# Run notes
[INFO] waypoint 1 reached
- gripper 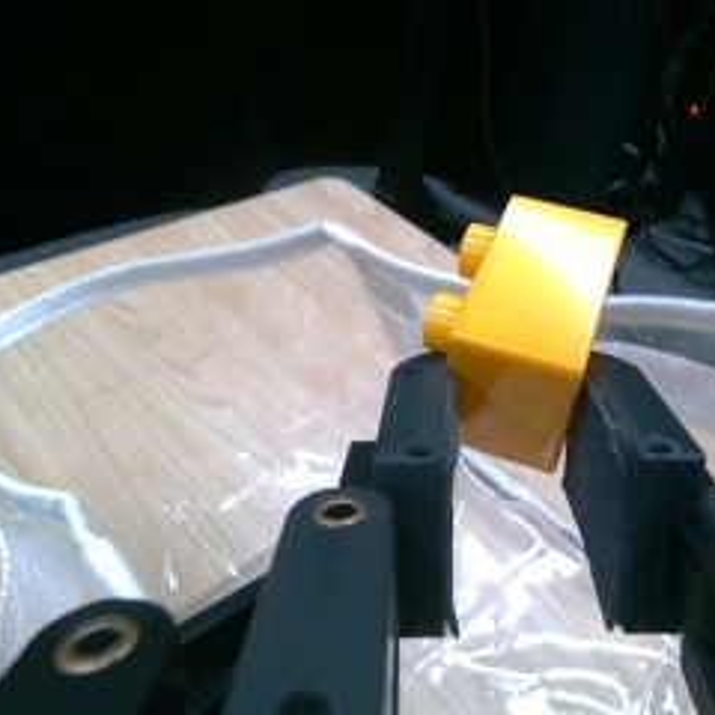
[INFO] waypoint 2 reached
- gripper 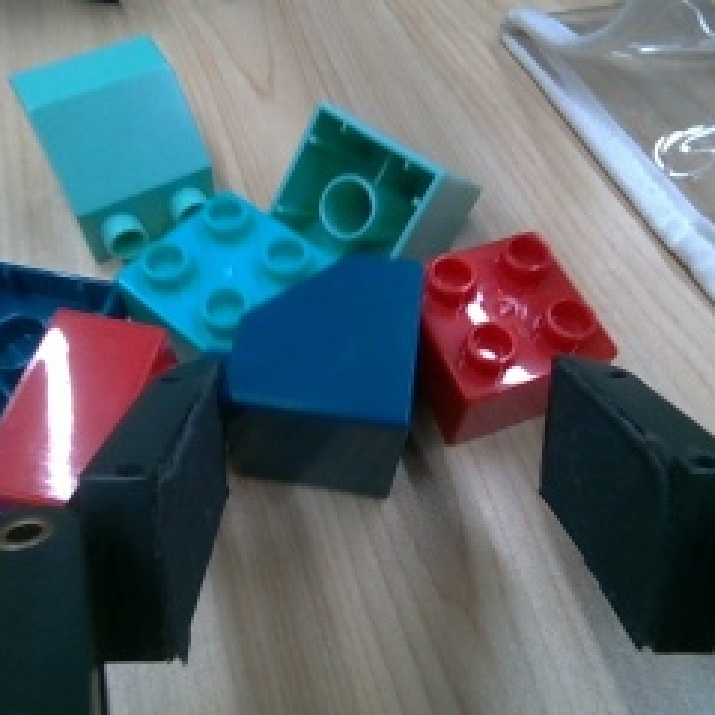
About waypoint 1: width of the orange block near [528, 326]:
2.8 cm.
